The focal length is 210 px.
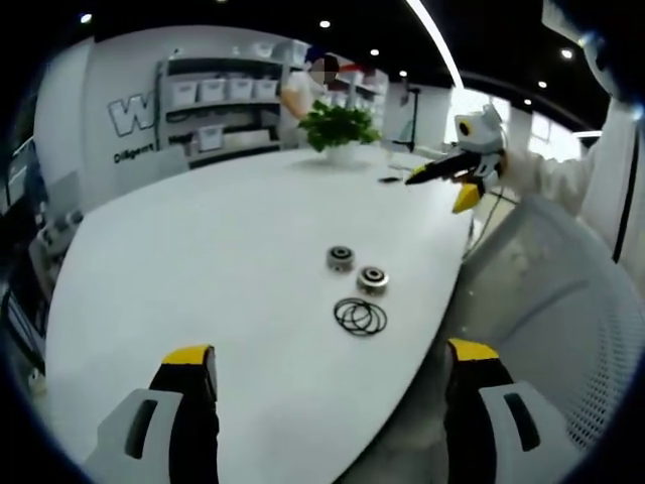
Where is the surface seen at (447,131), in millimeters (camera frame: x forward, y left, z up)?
(3927, -2853, 2735)

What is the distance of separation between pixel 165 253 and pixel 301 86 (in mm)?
1619

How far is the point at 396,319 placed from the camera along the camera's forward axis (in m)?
0.24

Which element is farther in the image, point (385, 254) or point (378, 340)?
point (385, 254)

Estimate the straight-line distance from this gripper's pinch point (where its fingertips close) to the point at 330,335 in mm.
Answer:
107

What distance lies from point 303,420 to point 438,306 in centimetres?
21.7

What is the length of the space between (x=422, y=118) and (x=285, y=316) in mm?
5615

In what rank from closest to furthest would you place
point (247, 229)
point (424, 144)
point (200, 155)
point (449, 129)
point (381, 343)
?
1. point (381, 343)
2. point (247, 229)
3. point (200, 155)
4. point (449, 129)
5. point (424, 144)

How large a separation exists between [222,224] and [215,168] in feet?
2.22

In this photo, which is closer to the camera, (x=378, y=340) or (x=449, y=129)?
(x=378, y=340)

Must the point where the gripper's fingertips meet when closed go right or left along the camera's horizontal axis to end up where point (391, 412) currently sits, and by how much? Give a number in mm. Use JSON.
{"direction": "right", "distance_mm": 54}

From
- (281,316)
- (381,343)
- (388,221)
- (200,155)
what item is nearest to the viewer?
(381,343)

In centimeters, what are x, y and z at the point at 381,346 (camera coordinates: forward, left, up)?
(20.5, -5.8, -10.5)

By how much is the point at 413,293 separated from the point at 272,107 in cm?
310.5

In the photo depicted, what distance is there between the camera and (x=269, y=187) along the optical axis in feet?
2.06

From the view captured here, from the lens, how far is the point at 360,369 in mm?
182

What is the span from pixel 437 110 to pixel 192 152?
5.10m

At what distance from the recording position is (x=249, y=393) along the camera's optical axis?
5.96 inches

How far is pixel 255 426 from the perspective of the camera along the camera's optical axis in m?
0.13

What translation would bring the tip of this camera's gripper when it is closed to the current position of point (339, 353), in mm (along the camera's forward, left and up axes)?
(82, -9, -48)

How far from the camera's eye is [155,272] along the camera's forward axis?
269 millimetres

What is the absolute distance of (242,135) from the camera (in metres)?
2.18

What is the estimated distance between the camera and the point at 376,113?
147.87 inches

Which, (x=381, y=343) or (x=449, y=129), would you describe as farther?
(x=449, y=129)

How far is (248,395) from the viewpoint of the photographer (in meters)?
0.15

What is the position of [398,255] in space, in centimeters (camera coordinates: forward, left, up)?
(34.9, -12.1, -1.4)

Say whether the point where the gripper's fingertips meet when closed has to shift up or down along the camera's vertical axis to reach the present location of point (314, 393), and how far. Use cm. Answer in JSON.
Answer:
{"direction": "down", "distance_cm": 7.2}
